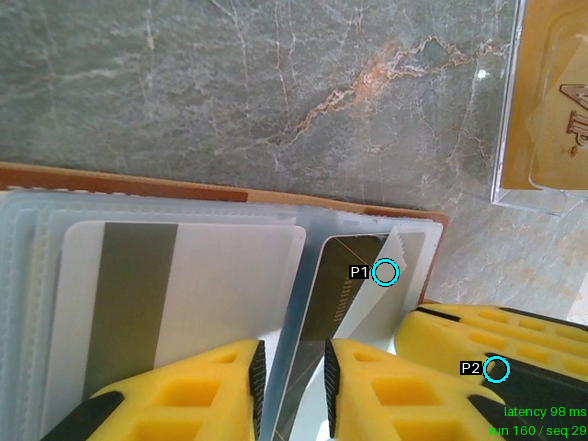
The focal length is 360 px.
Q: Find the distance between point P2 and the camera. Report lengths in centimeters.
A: 9.7
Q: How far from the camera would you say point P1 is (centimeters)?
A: 11.6
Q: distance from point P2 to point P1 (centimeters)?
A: 4.0
